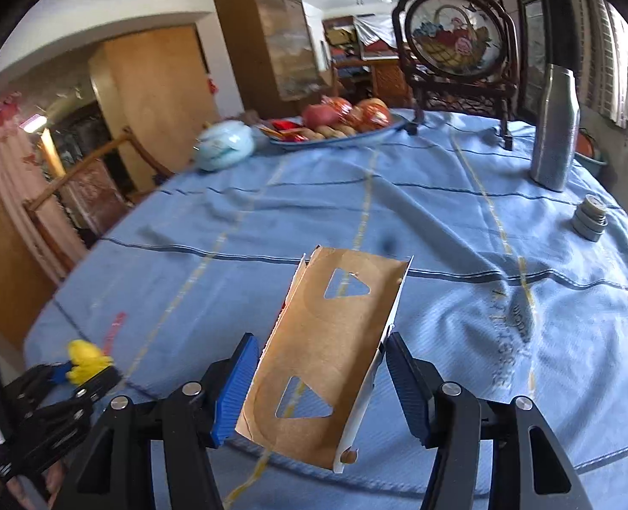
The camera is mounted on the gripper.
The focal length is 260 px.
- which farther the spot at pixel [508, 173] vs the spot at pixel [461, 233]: The spot at pixel [508, 173].
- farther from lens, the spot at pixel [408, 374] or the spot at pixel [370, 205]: The spot at pixel [370, 205].
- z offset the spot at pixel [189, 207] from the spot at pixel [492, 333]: 25 cm.
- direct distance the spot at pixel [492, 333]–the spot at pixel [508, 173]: 30 cm.
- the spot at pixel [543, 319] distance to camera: 13 cm.
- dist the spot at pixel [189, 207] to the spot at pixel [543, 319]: 47 cm.
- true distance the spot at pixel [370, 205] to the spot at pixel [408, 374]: 23 cm.
